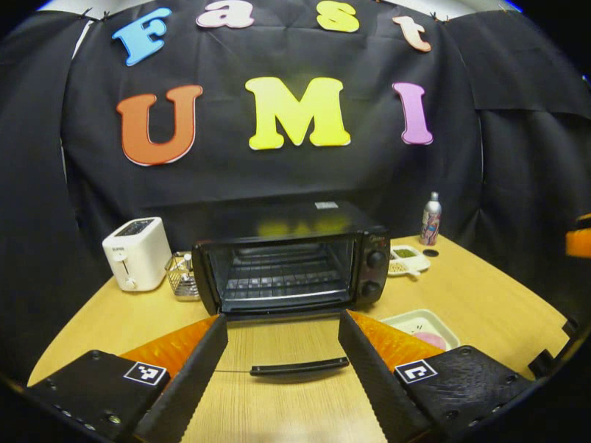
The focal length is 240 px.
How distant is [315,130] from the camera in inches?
27.89

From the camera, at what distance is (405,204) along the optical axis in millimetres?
802

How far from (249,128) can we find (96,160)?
551 millimetres

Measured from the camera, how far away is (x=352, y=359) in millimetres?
110

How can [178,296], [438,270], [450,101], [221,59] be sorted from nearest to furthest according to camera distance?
[178,296], [438,270], [221,59], [450,101]

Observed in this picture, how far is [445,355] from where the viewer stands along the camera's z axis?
0.227 ft

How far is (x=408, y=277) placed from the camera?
49.4 centimetres

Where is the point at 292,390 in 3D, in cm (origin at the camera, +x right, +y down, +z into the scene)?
(0.0, 26.5, 24.6)

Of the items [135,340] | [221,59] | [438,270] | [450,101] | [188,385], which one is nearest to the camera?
[188,385]

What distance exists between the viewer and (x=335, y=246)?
0.464 m

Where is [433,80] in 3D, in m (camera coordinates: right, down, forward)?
(0.576, -0.649, 0.674)

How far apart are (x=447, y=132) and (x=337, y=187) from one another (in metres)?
0.559

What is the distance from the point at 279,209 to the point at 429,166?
64.8 cm

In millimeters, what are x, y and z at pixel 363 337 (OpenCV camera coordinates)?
(37, 70, 108)

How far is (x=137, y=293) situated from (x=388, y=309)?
0.552 metres

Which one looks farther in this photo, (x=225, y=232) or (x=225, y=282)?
(x=225, y=282)

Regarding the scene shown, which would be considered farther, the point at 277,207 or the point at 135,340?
the point at 277,207

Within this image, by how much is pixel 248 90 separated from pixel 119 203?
603mm

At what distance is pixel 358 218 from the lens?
41.3cm

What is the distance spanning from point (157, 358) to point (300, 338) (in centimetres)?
31.9

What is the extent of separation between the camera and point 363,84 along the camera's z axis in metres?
0.680

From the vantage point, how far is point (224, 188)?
68.5 centimetres

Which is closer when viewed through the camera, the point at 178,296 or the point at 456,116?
the point at 178,296
